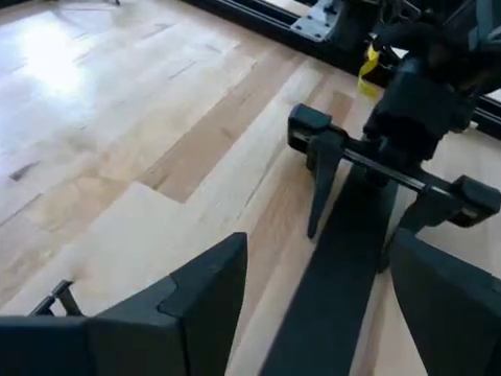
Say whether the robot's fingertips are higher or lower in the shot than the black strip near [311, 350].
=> Higher.
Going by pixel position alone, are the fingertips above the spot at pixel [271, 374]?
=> Yes.
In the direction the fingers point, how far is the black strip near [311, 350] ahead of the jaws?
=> 82 millimeters.
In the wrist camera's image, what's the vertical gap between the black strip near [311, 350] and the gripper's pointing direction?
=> 125 millimeters down.
